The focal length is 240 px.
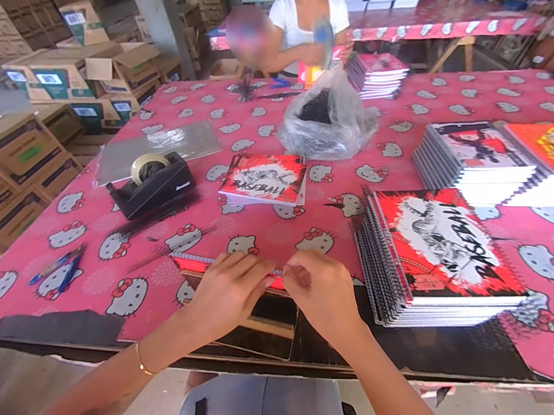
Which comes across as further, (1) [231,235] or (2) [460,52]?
(2) [460,52]

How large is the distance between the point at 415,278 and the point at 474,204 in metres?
0.43

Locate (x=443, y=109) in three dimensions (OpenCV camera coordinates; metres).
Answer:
(0.664, -0.392, 0.940)

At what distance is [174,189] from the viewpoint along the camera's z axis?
0.67 m

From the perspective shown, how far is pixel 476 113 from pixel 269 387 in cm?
117.7

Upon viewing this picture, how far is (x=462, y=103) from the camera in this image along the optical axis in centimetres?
95.2

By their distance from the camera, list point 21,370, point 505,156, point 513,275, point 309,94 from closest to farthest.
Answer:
1. point 513,275
2. point 505,156
3. point 309,94
4. point 21,370

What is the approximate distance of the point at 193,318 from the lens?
0.30 meters

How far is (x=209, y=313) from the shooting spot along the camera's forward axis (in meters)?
0.30

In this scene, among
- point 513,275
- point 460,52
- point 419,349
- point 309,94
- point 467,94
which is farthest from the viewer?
point 460,52

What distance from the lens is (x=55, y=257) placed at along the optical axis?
0.58 meters

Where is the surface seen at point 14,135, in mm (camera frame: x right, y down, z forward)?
(-1718, -472, 1540)

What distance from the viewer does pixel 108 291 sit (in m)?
0.51

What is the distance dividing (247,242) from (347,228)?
0.25 m

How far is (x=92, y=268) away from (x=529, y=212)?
1067 millimetres

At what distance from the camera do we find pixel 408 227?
38.6cm

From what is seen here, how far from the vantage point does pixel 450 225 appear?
1.255ft

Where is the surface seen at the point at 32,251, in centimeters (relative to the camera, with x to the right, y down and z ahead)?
(-61.9, 11.0, 59.4)

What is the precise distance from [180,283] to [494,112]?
1.24 metres

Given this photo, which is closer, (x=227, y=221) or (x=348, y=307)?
(x=348, y=307)

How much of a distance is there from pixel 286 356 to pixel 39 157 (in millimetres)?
2181

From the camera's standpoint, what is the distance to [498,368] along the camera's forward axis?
387 mm

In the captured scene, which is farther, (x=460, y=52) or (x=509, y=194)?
(x=460, y=52)
